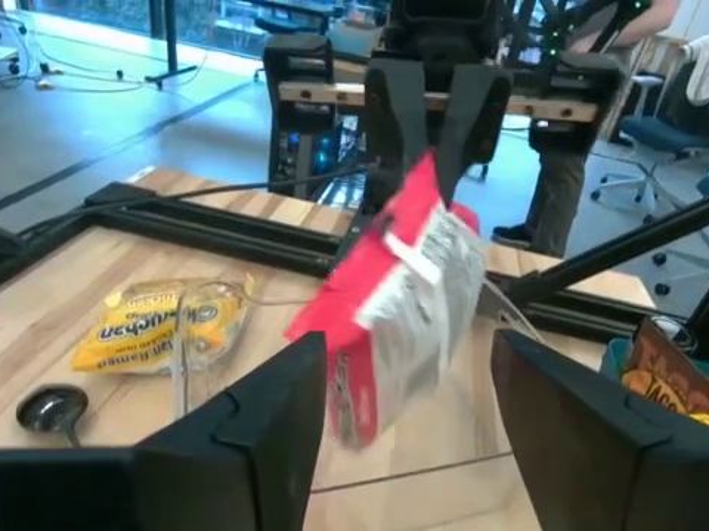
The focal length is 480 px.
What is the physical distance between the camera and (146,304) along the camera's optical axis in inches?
16.12

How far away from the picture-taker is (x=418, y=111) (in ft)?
0.75

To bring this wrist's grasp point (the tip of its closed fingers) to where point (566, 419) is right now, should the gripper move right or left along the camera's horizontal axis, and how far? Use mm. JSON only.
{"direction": "right", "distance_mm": 19}

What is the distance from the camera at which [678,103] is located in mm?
2910

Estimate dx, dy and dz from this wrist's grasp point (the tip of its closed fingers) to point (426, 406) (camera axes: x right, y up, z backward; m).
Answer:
(0.049, -0.104, -0.309)

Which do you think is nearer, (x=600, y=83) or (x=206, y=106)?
(x=600, y=83)

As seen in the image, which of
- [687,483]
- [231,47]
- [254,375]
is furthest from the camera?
[231,47]

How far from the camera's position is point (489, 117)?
0.24 meters

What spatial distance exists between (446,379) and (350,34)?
5.908 feet

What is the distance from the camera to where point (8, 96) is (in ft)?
11.02

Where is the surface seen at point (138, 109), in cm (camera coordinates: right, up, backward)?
(-155.3, 112.1, -349.9)

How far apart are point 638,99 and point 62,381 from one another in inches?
144.54

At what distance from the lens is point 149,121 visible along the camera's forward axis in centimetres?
332.9

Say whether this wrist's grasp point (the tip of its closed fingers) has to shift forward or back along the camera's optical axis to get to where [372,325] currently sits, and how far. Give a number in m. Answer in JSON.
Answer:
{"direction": "forward", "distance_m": 0.040}

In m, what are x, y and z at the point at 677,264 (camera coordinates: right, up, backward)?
(1.738, 0.004, -2.485)

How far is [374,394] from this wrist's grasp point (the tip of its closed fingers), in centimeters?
5.0

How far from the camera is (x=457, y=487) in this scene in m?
0.35

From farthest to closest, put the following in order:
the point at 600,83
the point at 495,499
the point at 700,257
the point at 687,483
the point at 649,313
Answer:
the point at 700,257 → the point at 649,313 → the point at 495,499 → the point at 600,83 → the point at 687,483

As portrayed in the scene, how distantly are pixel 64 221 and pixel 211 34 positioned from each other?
4631 mm

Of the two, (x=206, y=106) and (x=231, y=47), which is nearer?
(x=206, y=106)

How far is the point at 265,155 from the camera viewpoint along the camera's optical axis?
3075 mm

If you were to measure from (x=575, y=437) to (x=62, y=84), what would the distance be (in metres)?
4.54

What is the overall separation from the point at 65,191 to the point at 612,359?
2.60 m

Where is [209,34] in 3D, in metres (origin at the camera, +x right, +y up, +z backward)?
(-1.363, 2.175, -4.555)

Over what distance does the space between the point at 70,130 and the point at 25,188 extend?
0.83 m

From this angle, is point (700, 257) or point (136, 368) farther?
point (700, 257)

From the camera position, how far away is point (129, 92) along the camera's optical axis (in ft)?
12.48
